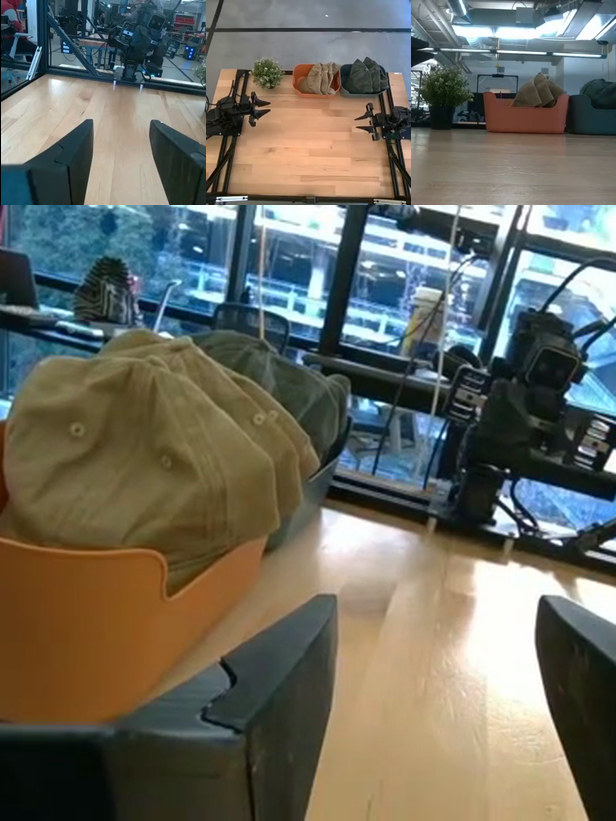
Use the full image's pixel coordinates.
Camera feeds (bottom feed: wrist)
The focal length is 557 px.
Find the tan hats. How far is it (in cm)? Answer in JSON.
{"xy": [156, 445], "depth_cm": 31.1}
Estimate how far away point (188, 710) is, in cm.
6.1
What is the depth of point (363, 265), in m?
1.236
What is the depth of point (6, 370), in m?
3.269
